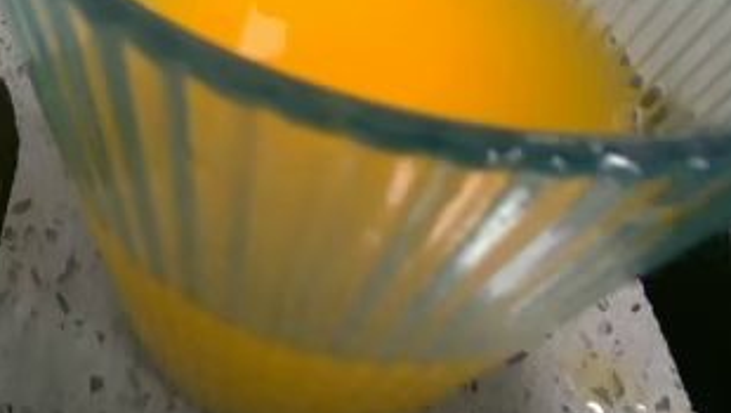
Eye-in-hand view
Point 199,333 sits 0.087m from the camera.
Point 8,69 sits 0.156m from the camera.
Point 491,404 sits 0.146m from the camera.
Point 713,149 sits 0.044m from the camera.
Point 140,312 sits 0.108m from the camera.
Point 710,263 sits 0.098m from the camera.
